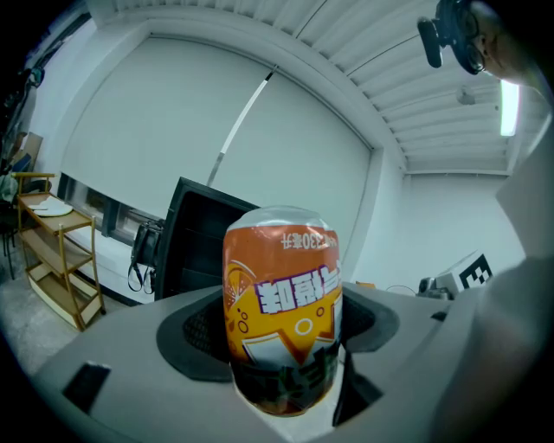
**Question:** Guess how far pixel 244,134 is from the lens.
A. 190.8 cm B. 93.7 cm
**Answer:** B

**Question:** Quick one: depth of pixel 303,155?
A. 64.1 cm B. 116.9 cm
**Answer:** B

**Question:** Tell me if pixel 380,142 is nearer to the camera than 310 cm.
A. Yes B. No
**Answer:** A

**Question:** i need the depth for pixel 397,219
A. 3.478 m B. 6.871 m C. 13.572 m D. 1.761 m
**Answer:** D

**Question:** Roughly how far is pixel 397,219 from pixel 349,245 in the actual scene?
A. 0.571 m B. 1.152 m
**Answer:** B

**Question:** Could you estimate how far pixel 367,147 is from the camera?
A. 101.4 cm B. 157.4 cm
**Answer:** B

